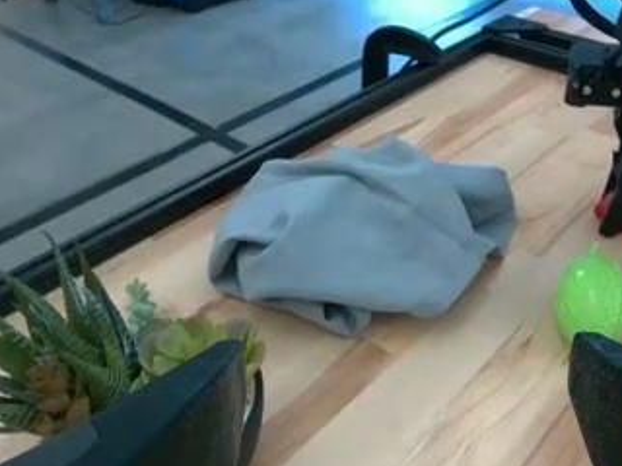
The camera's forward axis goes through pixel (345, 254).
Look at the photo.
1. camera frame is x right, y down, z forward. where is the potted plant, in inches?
(-4.5, 1.7, 10.9)
